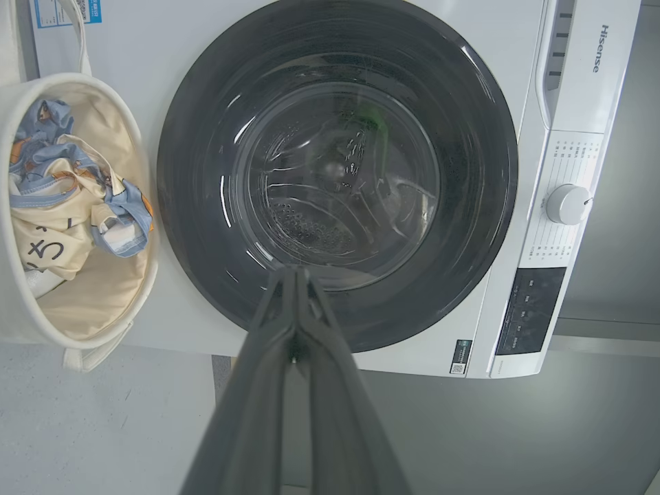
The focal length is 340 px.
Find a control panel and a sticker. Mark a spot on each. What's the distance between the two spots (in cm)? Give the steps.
Control panel: pixel (529, 310), depth ≈ 50.0 cm
Sticker: pixel (462, 348), depth ≈ 53.4 cm
Offset across the image ≈ 11.0 cm
Depth offset = 53.4 − 50.0 = 3.4 cm
Distance = √(offset across the image² + depth offset²) = √(11.0² + 3.4²) = 11.5 cm
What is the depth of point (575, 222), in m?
0.45
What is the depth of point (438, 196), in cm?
46.9
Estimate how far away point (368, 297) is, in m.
0.51
